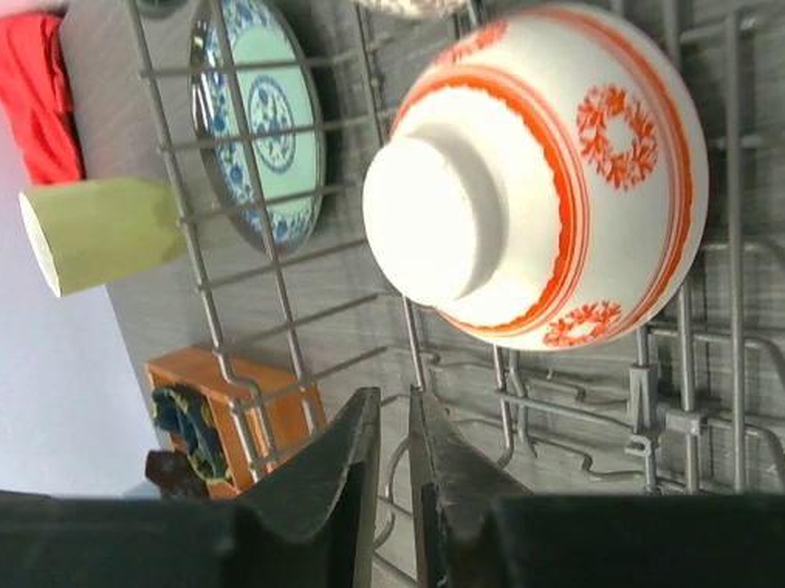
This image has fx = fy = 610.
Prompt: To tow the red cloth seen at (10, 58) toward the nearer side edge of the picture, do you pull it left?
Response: yes

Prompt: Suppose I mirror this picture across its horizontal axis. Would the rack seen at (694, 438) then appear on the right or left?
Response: right

